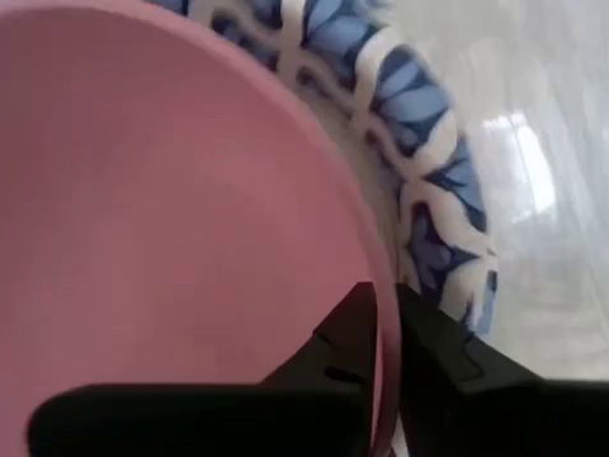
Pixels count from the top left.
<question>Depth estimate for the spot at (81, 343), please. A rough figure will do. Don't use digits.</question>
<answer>fourteen centimetres</answer>
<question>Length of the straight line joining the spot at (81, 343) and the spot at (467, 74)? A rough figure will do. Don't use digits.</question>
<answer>seventeen centimetres</answer>
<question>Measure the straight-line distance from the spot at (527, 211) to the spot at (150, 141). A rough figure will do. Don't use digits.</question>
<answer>thirteen centimetres</answer>
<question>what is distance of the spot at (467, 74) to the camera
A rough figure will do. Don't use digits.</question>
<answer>sixteen centimetres</answer>
